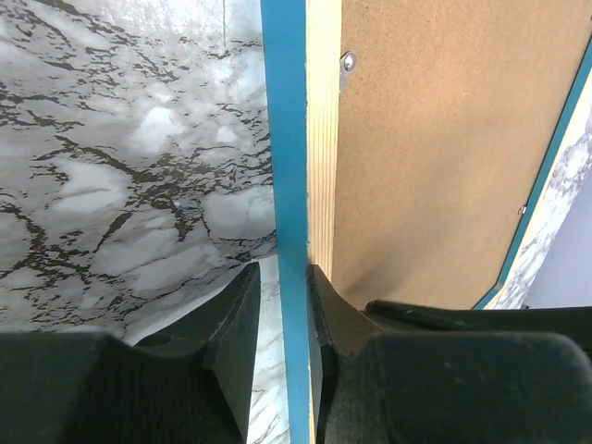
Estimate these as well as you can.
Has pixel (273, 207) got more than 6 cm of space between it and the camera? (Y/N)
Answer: Y
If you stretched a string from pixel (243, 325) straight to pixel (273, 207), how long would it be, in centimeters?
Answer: approx. 5.7 cm
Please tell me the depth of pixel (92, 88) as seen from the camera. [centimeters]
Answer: approx. 8.9 cm
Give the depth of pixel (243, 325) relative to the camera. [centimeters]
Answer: approx. 10.6 cm
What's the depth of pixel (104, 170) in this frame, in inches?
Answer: approx. 3.9 in
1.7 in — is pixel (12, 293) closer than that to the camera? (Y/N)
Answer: N
